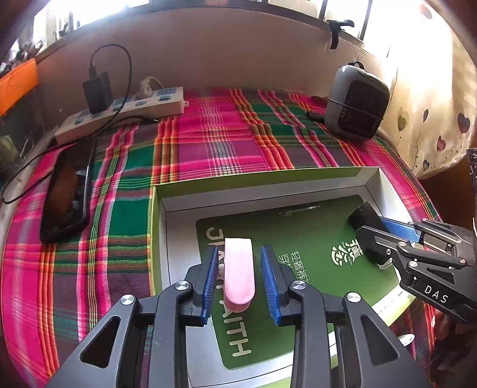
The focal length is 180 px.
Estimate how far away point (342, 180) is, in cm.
17.1
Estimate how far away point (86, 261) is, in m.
0.112
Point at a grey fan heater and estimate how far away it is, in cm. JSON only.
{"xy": [356, 103], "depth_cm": 21.9}
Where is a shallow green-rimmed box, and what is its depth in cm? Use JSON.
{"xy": [262, 178], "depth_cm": 14.4}
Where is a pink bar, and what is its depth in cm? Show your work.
Location: (239, 270)
Edge pixels: (222, 275), (254, 274)
Size in the image = √((254 - 222)² + (275 - 274)²) = 32 px
Physical size ≈ 1.8 cm
Distance = focal length · physical size / size in the image = 180 · 1.8 / 32 = 10.1 cm
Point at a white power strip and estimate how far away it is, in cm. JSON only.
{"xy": [125, 112], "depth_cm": 22.1}
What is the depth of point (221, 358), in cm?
8.6
